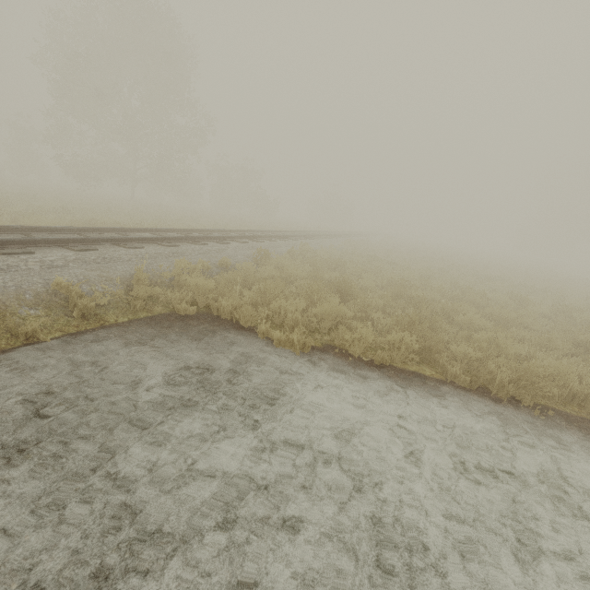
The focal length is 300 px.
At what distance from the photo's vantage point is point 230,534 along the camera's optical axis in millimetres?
2320

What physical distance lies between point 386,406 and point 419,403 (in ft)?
1.83

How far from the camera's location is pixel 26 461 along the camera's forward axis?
2572 mm

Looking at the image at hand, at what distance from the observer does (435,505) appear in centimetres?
285

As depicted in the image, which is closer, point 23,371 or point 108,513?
point 108,513

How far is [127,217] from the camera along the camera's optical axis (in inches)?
594

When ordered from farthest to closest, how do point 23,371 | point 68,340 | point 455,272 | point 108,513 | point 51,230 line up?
point 455,272, point 51,230, point 68,340, point 23,371, point 108,513

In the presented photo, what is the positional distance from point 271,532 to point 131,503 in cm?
116

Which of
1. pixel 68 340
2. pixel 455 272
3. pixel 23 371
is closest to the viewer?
pixel 23 371

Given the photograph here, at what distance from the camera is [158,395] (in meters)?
3.62

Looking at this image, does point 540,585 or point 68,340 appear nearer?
point 540,585

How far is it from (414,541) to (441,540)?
0.87 ft

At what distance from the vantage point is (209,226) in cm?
1809

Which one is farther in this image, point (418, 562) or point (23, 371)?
point (23, 371)

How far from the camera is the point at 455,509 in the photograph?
2.85 meters

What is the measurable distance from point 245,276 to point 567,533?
712 cm

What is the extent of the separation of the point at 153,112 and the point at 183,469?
31.2 meters

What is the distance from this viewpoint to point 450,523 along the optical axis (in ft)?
8.89

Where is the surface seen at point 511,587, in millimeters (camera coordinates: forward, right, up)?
(2299, 1685, -2281)

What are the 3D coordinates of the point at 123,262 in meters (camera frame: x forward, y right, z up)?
(6.81, -3.97, 0.76)

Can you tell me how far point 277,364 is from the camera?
472 centimetres

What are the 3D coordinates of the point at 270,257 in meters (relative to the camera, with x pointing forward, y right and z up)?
(10.30, -0.85, 1.30)
